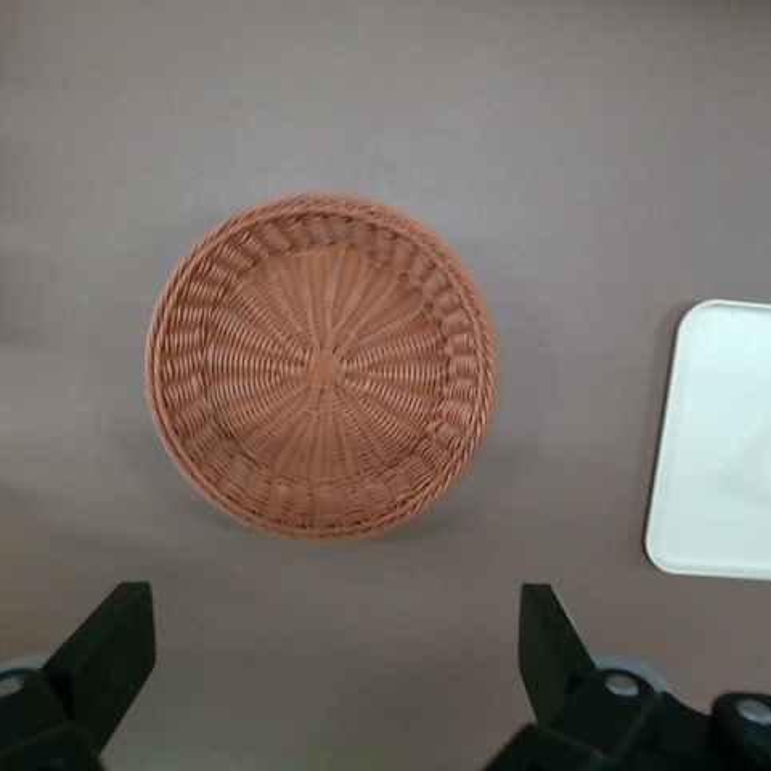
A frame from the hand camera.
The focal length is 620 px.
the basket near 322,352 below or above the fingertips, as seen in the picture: Above.
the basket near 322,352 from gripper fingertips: 40 centimetres.
